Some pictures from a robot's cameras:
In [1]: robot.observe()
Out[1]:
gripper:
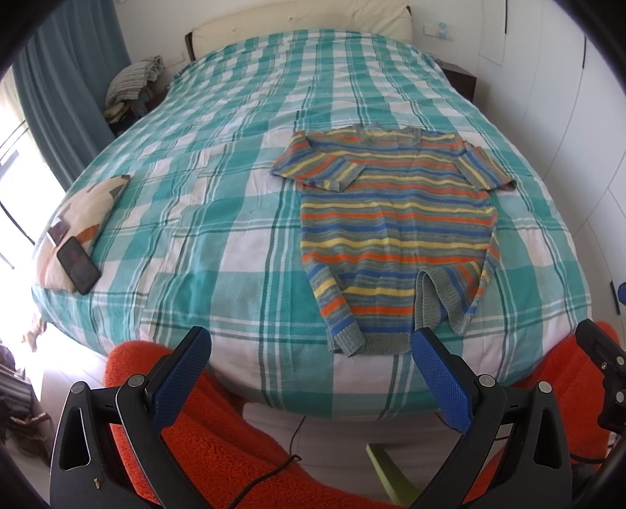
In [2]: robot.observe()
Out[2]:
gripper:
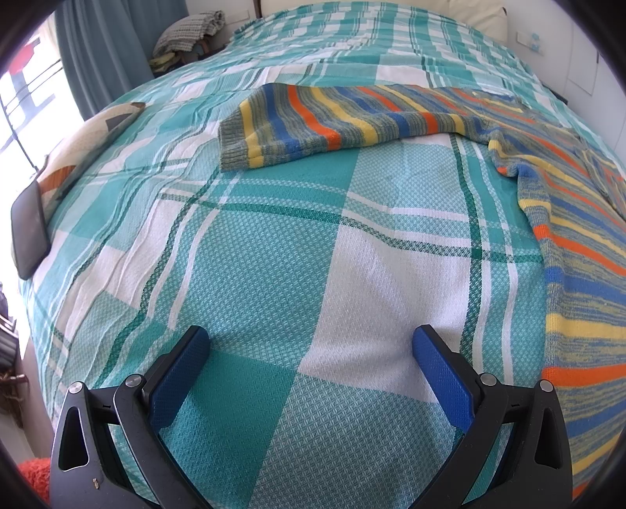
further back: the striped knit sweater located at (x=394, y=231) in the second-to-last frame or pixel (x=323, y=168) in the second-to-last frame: pixel (x=323, y=168) in the second-to-last frame
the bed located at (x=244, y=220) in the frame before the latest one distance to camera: 40.3 centimeters
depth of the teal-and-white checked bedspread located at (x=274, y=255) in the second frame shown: 11.0 centimeters
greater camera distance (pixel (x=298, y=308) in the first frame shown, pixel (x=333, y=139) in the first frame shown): pixel (x=333, y=139) in the first frame shown
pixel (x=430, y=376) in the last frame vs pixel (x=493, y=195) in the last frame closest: pixel (x=430, y=376) in the last frame
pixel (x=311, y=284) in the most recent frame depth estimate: 9.9 centimeters
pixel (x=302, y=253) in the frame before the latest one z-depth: 33.7 centimeters
